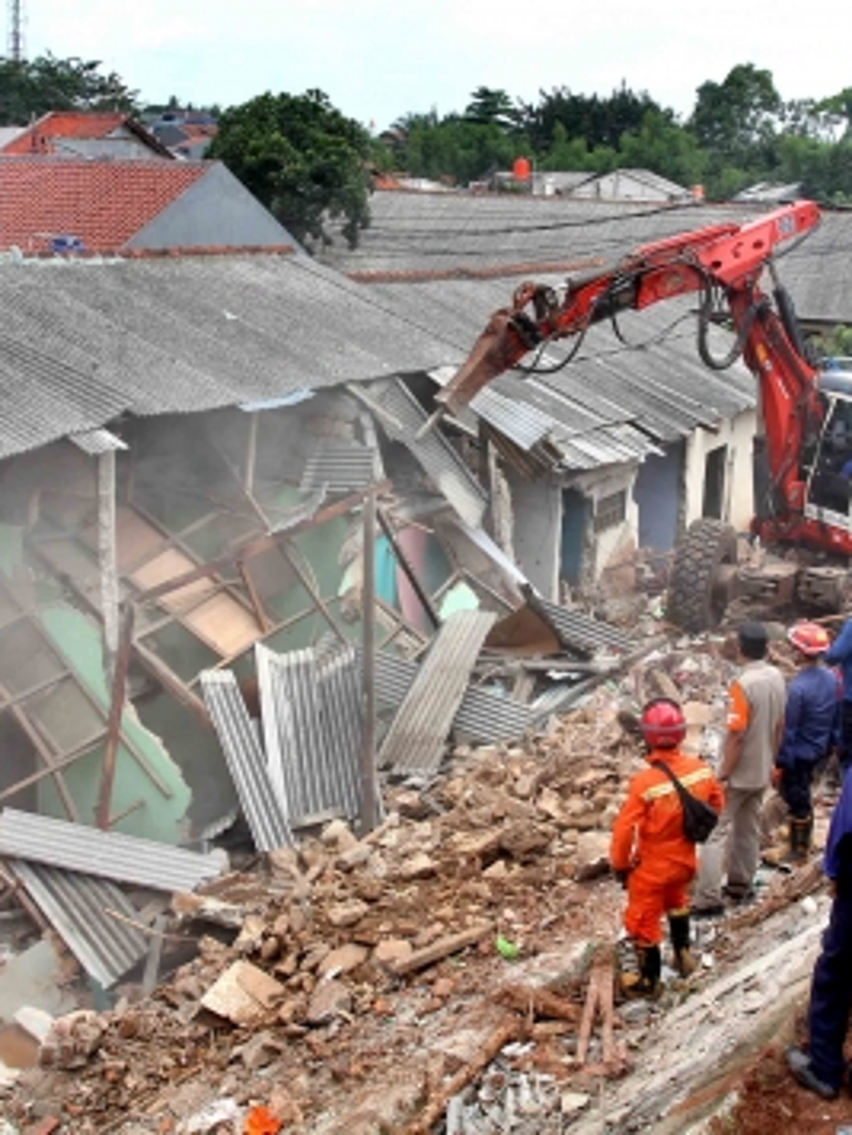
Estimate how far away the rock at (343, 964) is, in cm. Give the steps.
Edges: (316, 975), (369, 949)
Real size ≈ 31.8 cm
Size in pixels = sqrt((369 - 316)^2 + (975 - 949)^2) = 59 px
Focal length ≈ 1520 px
Distance from the camera = focal length * real size / size in pixels = 1520 * 31.8 / 59 = 819.3 cm
